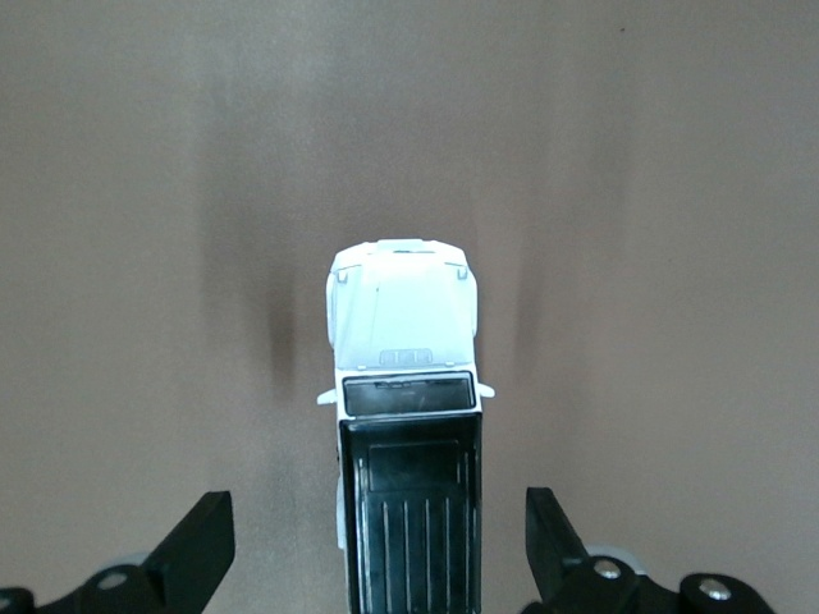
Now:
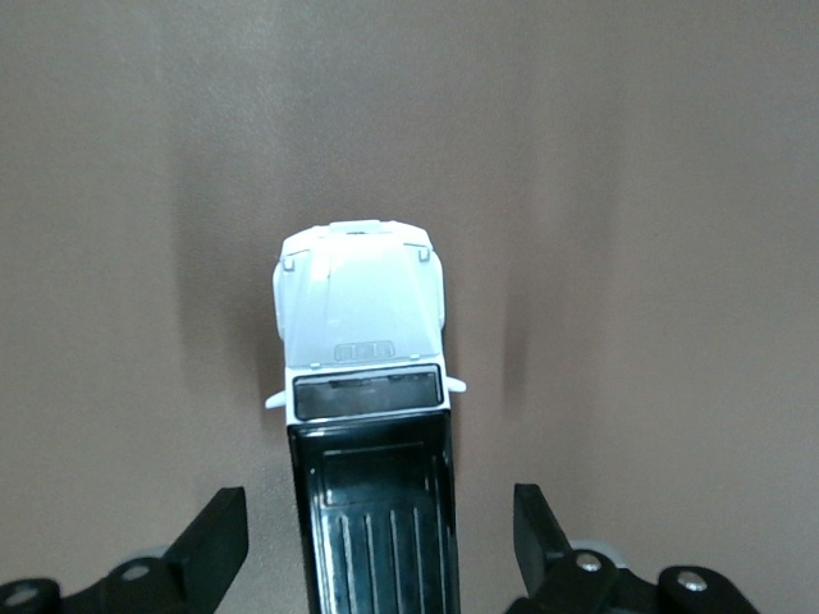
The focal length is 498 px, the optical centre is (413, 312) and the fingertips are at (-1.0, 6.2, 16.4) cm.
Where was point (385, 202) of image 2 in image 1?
[407, 199]
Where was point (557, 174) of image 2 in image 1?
[569, 178]
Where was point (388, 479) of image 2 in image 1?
[424, 471]
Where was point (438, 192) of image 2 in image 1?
[457, 190]
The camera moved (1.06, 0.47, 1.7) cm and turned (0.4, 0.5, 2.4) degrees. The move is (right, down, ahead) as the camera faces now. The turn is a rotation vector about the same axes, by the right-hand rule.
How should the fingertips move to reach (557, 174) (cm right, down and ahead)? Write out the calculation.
In image 1: (569, 178)
Lens distortion: small
Without the rotation = (569, 178) rotated by (-0.4, -0.5, -2.4) degrees = (558, 176)
Shift in y = 176 − 174 = 2 px, too small to triangulate
Estimated depth ≈ 17.5 cm
Right of the camera = (x − centre x) × depth / focal length = (557 − 413) × 17.5 / 498 = 5.1 cm
Down from the camera = (y − centre y) × depth / focal length = (174 − 312) × 17.5 / 498 = -4.8 cm
From the fingertips = (right, down, depth) − fingertips = (5.1, -4.8, 17.5) − (-1.0, 6.2, 16.4) = (6.1, -11.0, 1.1) cm
Would the fingertips close on that exact spot? no
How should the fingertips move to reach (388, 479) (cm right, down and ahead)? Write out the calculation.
In image 1: (424, 471)
Lens distortion: small
Without the rotation = (424, 471) rotated by (-0.4, -0.5, -2.4) degrees = (426, 474)
Shift in x = 426 − 388 = 38 px
Pixels from centre = 426 − 413 = 13 px
Depth = (focal length × move right − pixels from centre × move ahead) / shift = (498 × 1.06 − 13 × 1.7) / 38 = (527.88 − 22.1) / 38 = 505.78 / 38 = 13.3 cm
Right of the camera = (x − centre x) × depth / focal length = (388 − 413) × 13.3 / 498 = -0.7 cm
Down from the camera = (y − centre y) × depth / focal length = (479 − 312) × 13.3 / 498 = 4.5 cm
From the fingertips = (right, down, depth) − fingertips = (-0.7, 4.5, 13.3) − (-1.0, 6.2, 16.4) = (0.3, -1.7, -3.1) cm
Would the fingertips close on that exact spot? no
